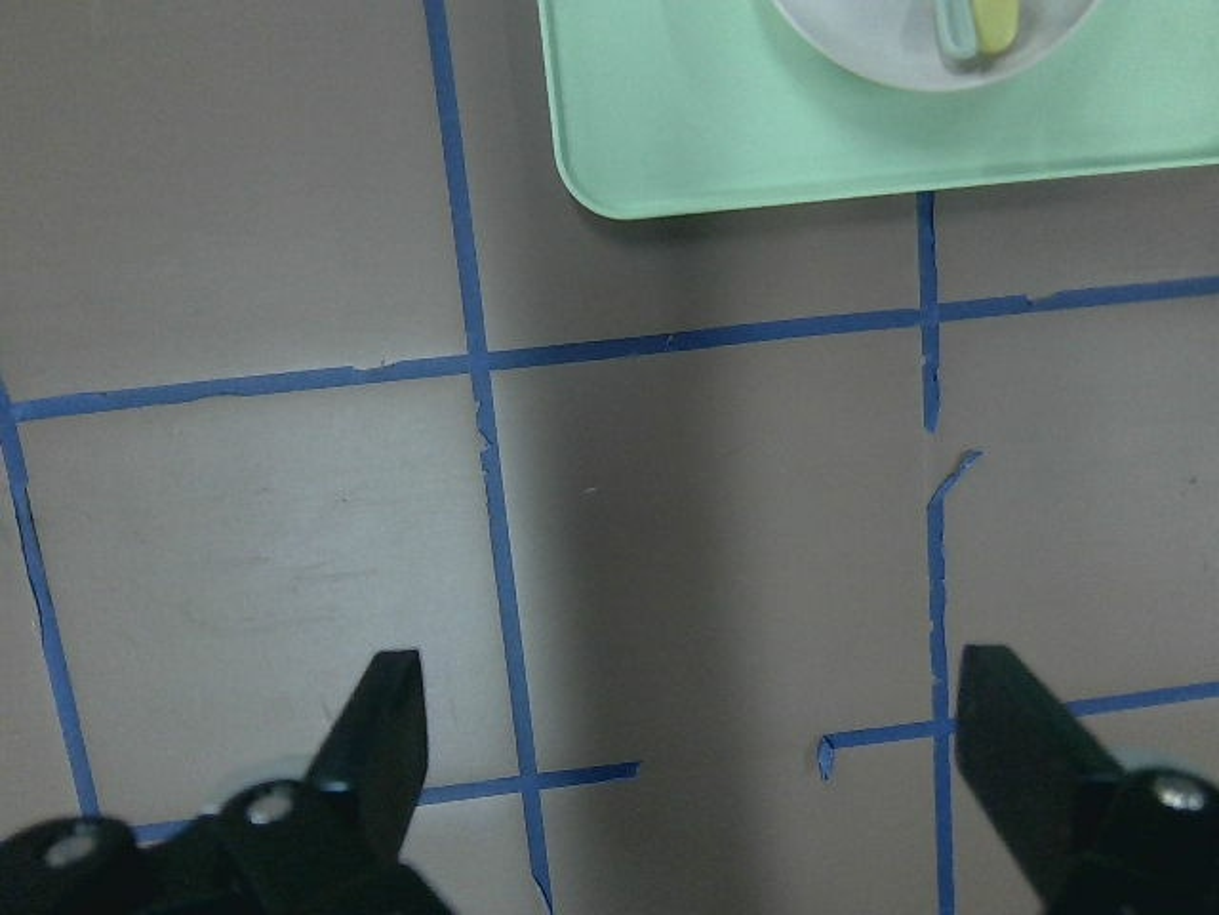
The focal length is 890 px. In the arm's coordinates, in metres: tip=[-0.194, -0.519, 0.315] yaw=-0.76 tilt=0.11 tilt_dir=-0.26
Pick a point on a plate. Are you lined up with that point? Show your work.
Plate: pixel (882, 39)
Going straight down, the gripper lands at: (602, 439)
Error right in the image: about 0.143 m
Error up in the image: about 0.197 m
Image right, in the arm's axes = (cos(yaw), sin(yaw)) = (cos(-0.76), sin(-0.76)) = (0.725, -0.689)
Image up, in the arm's axes = (-sin(yaw), cos(yaw)) = (0.689, 0.725)
Move = error right * image right + error up * image up = 0.143 * (0.725, -0.689) + 0.197 * (0.689, 0.725) = (0.239, 0.044) m
Goal = tip + move = (-0.194, -0.519) + (0.239, 0.044) = (0.045, -0.475) m
Length of the move = sqrt(0.239^2 + 0.044^2) = 0.243 m
Lined up (within 0.02 m)? 0.243 >= 0.02, so no
